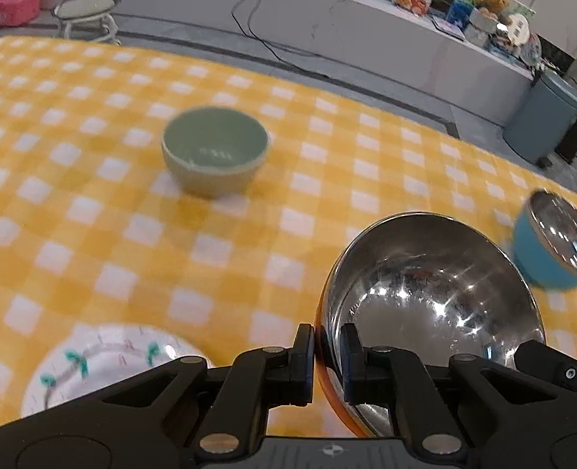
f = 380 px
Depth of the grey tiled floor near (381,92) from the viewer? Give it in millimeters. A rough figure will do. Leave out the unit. 1453
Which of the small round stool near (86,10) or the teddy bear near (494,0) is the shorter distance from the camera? small round stool
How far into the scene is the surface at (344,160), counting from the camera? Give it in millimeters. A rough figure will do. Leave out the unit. 420
